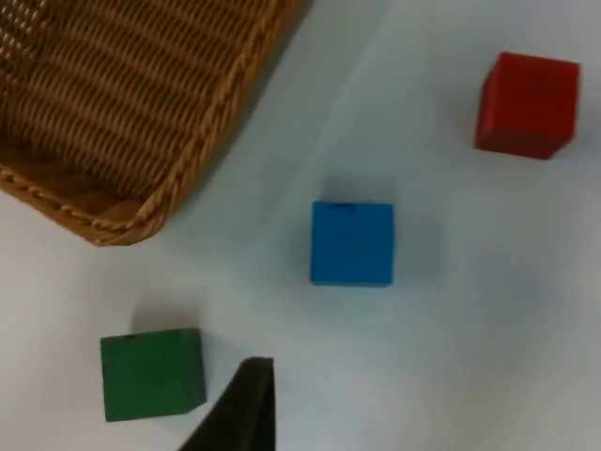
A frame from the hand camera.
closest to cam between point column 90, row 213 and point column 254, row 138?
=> That's point column 90, row 213.
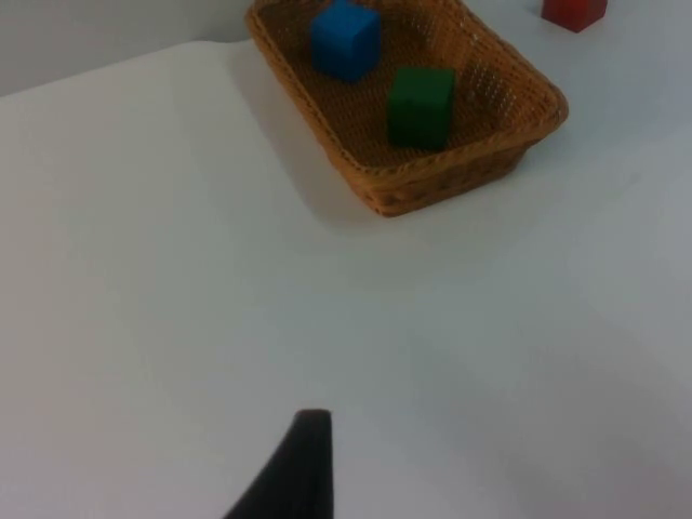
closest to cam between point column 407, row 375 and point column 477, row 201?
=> That's point column 407, row 375.
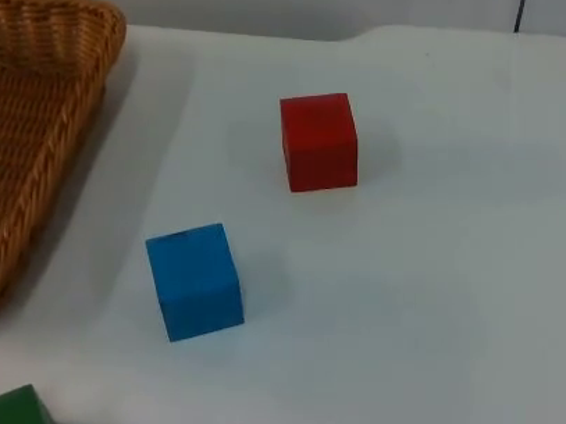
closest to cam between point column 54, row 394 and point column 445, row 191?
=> That's point column 54, row 394.
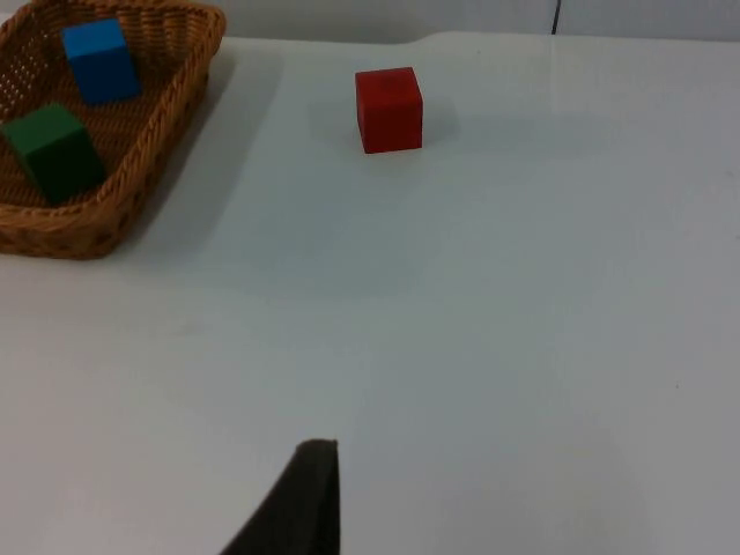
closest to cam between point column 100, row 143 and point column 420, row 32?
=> That's point column 100, row 143.
